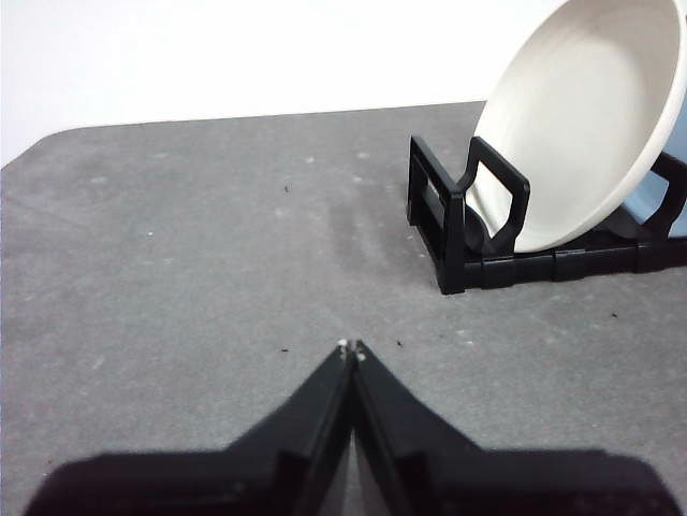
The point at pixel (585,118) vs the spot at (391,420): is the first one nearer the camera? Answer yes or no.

No.

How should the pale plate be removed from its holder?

Grip the plate by its exposed rim and lift it gently upward out of the slot.

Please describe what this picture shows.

The picture shows a black rack holding a large off-white plate, with a light blue item partly visible behind it, on a grey speckled surface, while dark gripper fingers extend from the bottom edge.

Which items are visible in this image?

An off-white plate, a black rack, a partly visible light blue item and dark gripper fingers are visible on or above a grey surface.

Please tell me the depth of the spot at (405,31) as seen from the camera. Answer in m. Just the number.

0.705

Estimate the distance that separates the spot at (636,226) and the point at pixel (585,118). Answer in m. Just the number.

0.090

